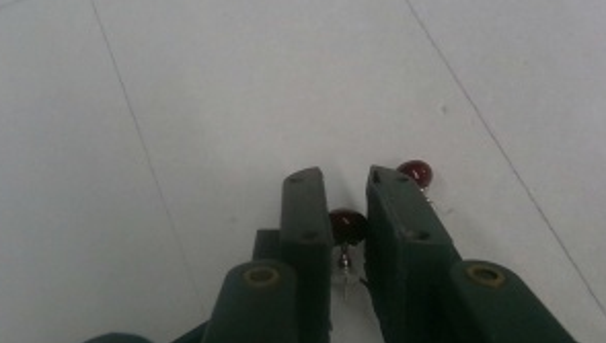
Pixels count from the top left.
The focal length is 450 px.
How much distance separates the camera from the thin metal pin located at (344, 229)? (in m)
0.095 meters

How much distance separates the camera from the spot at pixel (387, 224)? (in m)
0.081 meters

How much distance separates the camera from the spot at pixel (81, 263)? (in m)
0.118 meters

